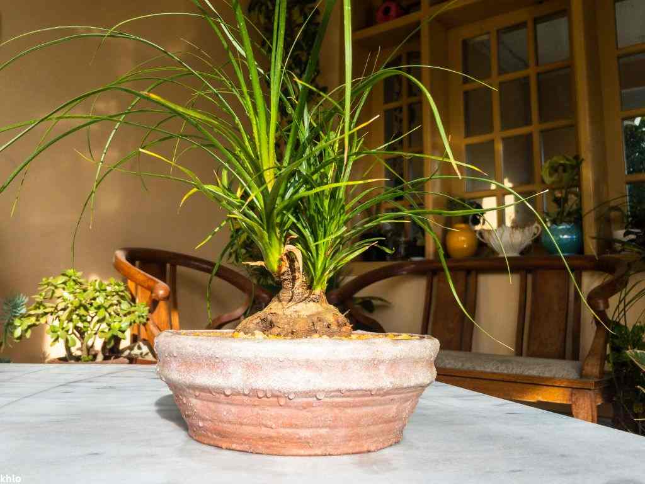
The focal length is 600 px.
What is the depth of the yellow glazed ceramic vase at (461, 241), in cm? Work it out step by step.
Endpoints: (461, 223), (461, 258)
Real span: about 18.0 cm
Span in pixels = 258 - 223 = 35 px
Distance = focal length * real span / span in pixels = 600 * 18.0 / 35 = 308.6 cm
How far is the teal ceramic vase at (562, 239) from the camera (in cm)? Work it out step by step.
Endpoints: (541, 239), (581, 239)
Real span: about 18.2 cm
Span in pixels = 581 - 541 = 40 px
Distance = focal length * real span / span in pixels = 600 * 18.2 / 40 = 273.0 cm
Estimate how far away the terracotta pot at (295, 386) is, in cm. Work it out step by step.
Endpoints: (158, 374), (436, 374)
Real span: about 20.7 cm
Span in pixels = 436 - 158 = 278 px
Distance = focal length * real span / span in pixels = 600 * 20.7 / 278 = 44.7 cm
